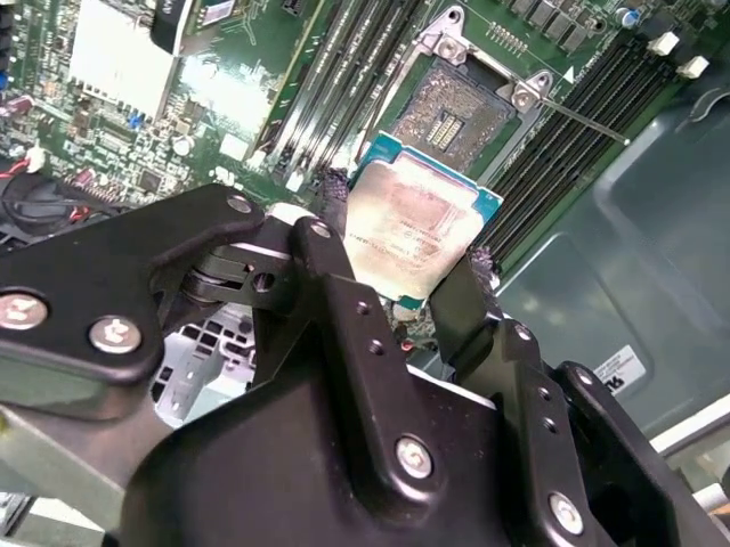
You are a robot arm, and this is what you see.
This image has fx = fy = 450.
Operator: Along the viewing direction, how far away is the point at (552, 254) in millimeters?
Robot: 266 millimeters
Operator: Need the closer of the point at (391, 149) and the point at (659, 17) to the camera.
Robot: the point at (391, 149)
Operator: Report the depth value at the point at (613, 259). Give it in millimeters.
Robot: 223 millimeters
Operator: Is the point at (185, 494) out past 100 millimeters from the camera? Reply YES or NO.
Robot: NO
